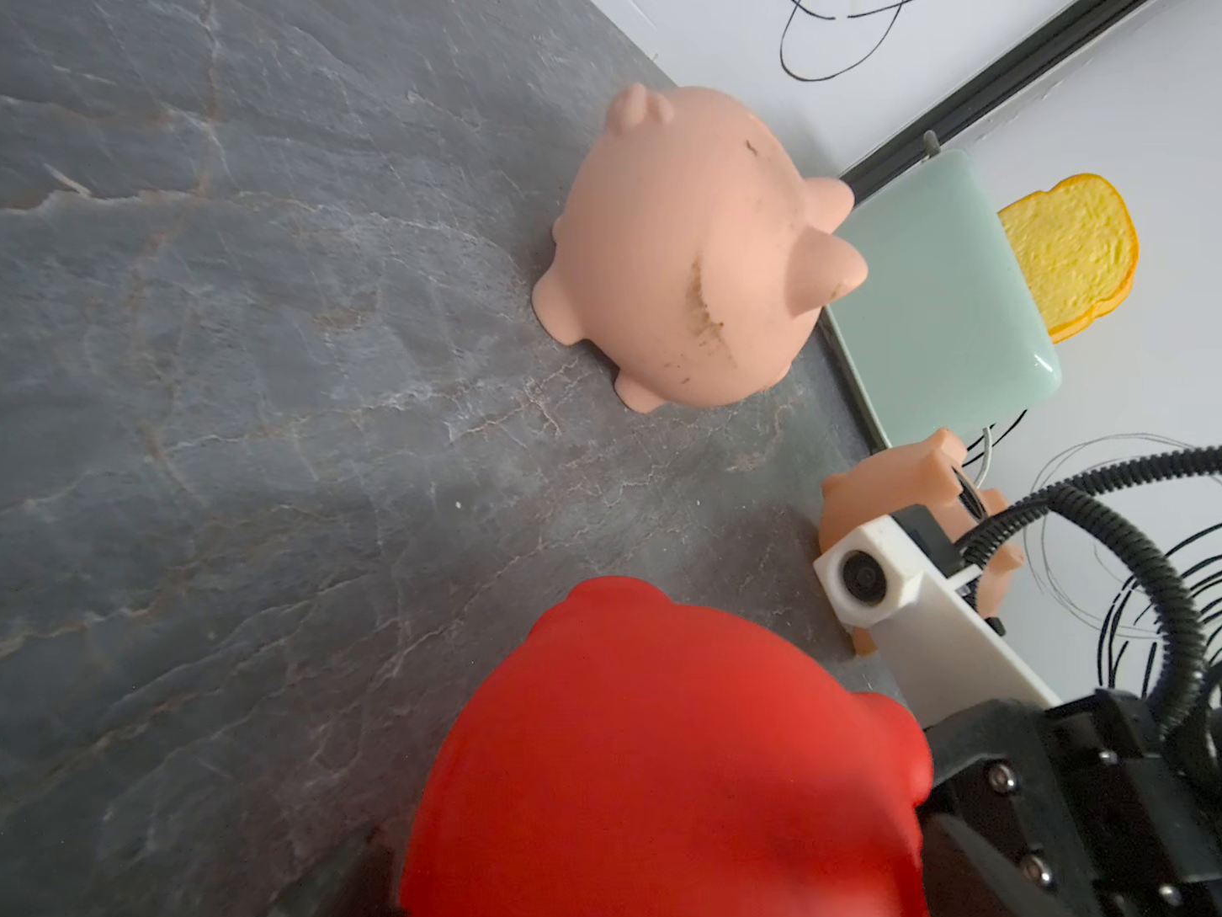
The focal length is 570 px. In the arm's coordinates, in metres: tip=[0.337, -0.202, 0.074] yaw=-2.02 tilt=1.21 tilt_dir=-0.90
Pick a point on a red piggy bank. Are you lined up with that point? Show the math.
Red piggy bank: pixel (662, 813)
Spot straight below the gripper: (653, 831)
Error right in the picture ≈ -0.010 m
Error up in the picture ≈ 0.001 m
Picture right, in the arm's axes = (cos(yaw), sin(yaw)) = (cos(-2.02), sin(-2.02)) = (-0.434, -0.901)
Picture up, in the arm's axes = (-sin(yaw), cos(yaw)) = (0.901, -0.434)
Move = error right · picture right + error up · picture up = -0.010 · (-0.434, -0.901) + 0.001 · (0.901, -0.434) = (0.005, 0.009) m
New position = tip + move = (0.337, -0.202) + (0.005, 0.009) = (0.342, -0.193) m
Length of the move = √(0.005² + 0.009²) = 0.010 m
Lined up (within 0.02 m)? 0.010 < 0.02, so yes
